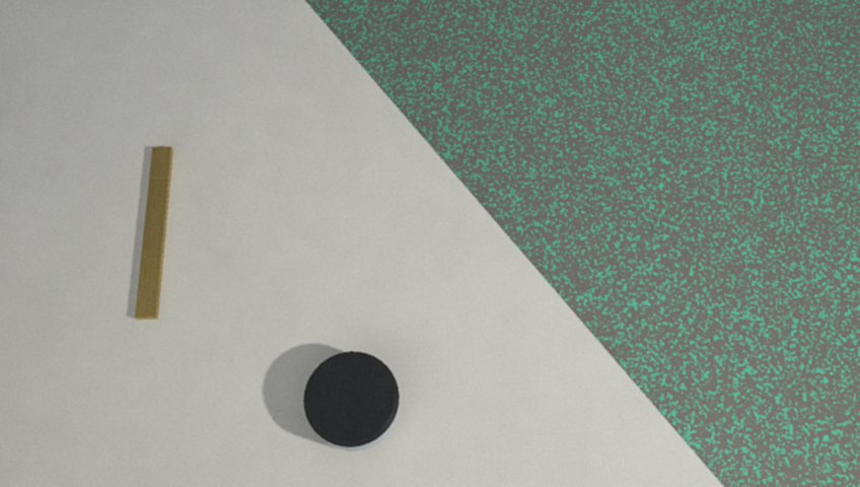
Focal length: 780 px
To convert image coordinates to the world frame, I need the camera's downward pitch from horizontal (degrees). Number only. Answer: 68
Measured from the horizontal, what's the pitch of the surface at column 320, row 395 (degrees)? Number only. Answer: 0
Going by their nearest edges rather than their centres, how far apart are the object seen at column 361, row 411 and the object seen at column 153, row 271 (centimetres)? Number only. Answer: 16.6
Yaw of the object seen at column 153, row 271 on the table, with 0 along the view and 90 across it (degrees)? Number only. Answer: 3
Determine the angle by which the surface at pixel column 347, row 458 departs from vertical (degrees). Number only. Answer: 90
